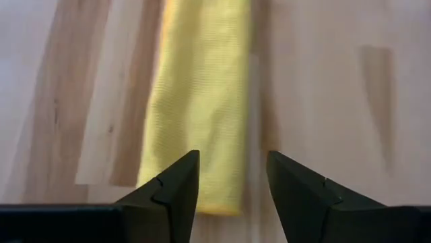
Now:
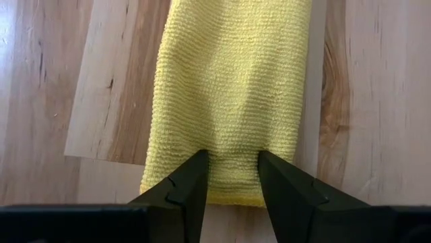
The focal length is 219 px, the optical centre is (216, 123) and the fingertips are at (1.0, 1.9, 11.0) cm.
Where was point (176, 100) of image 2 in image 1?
[160, 136]
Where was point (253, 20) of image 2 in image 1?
[212, 81]
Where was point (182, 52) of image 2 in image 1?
[164, 102]
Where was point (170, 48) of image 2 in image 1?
[156, 101]
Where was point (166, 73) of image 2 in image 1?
[153, 118]
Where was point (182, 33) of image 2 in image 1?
[164, 90]
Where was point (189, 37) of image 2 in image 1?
[170, 93]
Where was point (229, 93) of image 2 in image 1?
[197, 131]
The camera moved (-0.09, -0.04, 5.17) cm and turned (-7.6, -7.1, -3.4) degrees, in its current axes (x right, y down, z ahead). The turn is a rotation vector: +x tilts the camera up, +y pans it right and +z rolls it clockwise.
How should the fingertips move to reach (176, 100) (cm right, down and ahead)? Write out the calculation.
In image 1: (160, 136)
Lens distortion: small
Corrected for the turn = (160, 136) rotated by (7.6, 7.1, 3.4) degrees = (188, 104)
Shift in x = 188 - 176 = 12 px
Pixels from centre = 188 - 216 = -28 px
Depth = (focal length · move right - pixels from centre · move ahead) / shift = (219 · (-0.09) - (-28) · 5.17) / 12 = (-19.71 - (-144.76)) / 12 = 125.05 / 12 = 10.4 cm
Right of the camera = (x - centre x) · depth / focal length = (176 - 216) · 10.4 / 219 = -1.9 cm
Down from the camera = (y - centre y) · depth / focal length = (100 - 123) · 10.4 / 219 = -1.1 cm
Offset = (right, down, depth) - fingertips = (-1.9, -1.1, 10.4) - (1.0, 1.9, 11.0) = (-2.9, -3.0, -0.6) cm
Between the fingers? no
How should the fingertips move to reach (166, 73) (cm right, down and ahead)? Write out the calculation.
In image 1: (153, 118)
Lens distortion: small
Corrected for the turn = (153, 118) rotated by (7.6, 7.1, 3.4) degrees = (182, 86)
Shift in x = 182 - 166 = 16 px
Pixels from centre = 182 - 216 = -34 px
Depth = (focal length · move right - pixels from centre · move ahead) / shift = (219 · (-0.09) - (-34) · 5.17) / 16 = (-19.71 - (-175.78)) / 16 = 156.07 / 16 = 9.8 cm
Right of the camera = (x - centre x) · depth / focal length = (166 - 216) · 9.8 / 219 = -2.2 cm
Down from the camera = (y - centre y) · depth / focal length = (73 - 123) · 9.8 / 219 = -2.2 cm
Offset = (right, down, depth) - fingertips = (-2.2, -2.2, 9.8) - (1.0, 1.9, 11.0) = (-3.2, -4.1, -1.2) cm
Between the fingers? no
